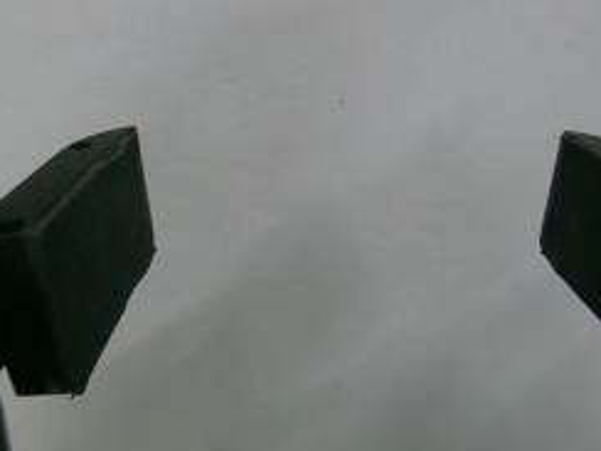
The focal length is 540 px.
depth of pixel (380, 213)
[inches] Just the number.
5.8
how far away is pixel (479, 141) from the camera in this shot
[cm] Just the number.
15.2
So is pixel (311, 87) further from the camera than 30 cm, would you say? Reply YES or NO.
NO.
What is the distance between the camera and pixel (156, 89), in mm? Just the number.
163
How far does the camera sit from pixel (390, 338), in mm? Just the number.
138
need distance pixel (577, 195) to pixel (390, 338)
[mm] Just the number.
62
